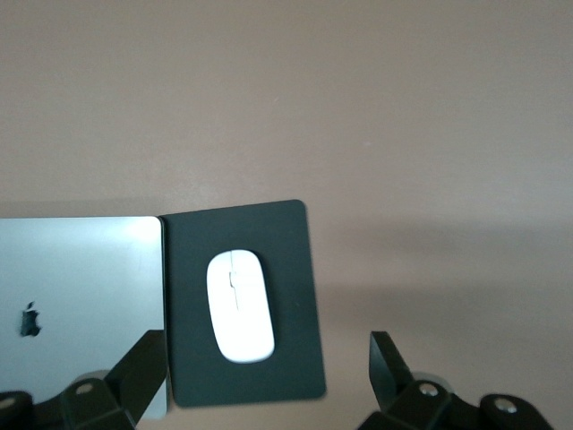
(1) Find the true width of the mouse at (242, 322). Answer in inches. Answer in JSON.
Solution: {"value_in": 2.3}
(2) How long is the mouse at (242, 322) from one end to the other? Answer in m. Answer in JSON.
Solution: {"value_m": 0.115}
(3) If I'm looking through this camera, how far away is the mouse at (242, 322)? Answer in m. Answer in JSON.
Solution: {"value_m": 0.346}
